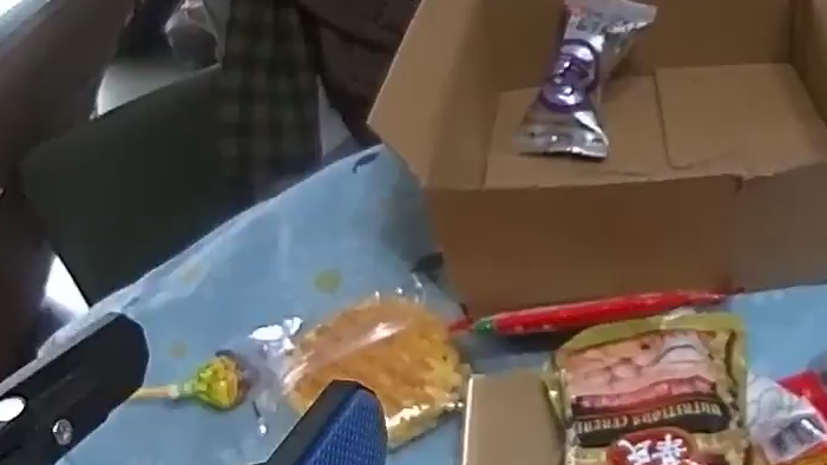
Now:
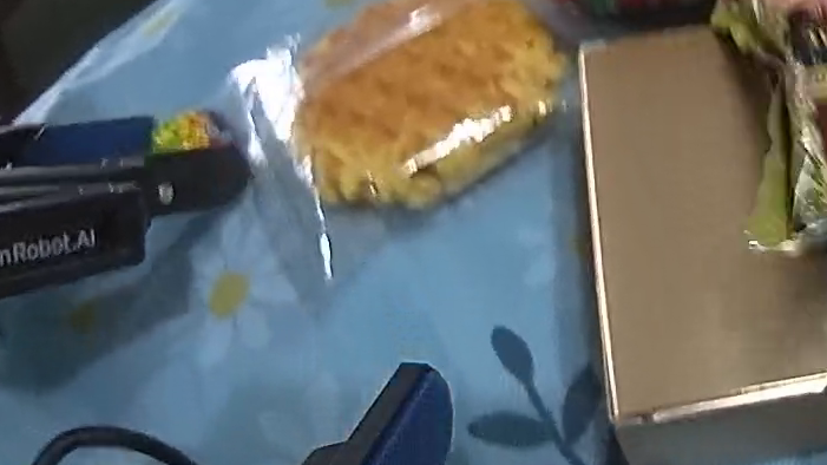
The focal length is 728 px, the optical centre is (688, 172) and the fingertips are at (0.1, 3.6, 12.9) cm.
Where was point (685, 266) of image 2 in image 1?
out of view
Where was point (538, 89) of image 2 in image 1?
[447, 392]
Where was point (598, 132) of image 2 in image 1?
[473, 438]
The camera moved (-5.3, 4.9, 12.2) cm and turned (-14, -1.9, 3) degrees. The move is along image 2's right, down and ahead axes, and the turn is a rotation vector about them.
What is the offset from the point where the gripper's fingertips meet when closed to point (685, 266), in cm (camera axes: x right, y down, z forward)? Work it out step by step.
Match in image 1: out of view, so can't triangulate
Depth by eye ≈ 13.6 cm
Right of the camera = (x - centre x) * depth / focal length = (685 - 688) * 13.6 / 728 = -0.1 cm
Down from the camera = (y - centre y) * depth / focal length = (266 - 172) * 13.6 / 728 = 1.8 cm
From the fingertips = (right, down, depth) - fingertips = (-0.1, 1.8, 13.6) - (0.1, 3.6, 12.9) = (-0.2, -1.8, 0.7) cm
Would the fingertips close on that exact spot? maybe
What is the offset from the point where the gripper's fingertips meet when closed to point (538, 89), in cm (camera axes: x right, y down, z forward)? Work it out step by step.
Match in image 1: (447, 392)
Lens distortion: too large to triangulate
Depth by eye ≈ 19.7 cm
Right of the camera = (x - centre x) * depth / focal length = (538 - 688) * 19.7 / 728 = -4.1 cm
Down from the camera = (y - centre y) * depth / focal length = (89 - 172) * 19.7 / 728 = -2.2 cm
From the fingertips = (right, down, depth) - fingertips = (-4.1, -2.2, 19.7) - (0.1, 3.6, 12.9) = (-4.2, -5.8, 6.8) cm
Would the fingertips close on that exact spot? no
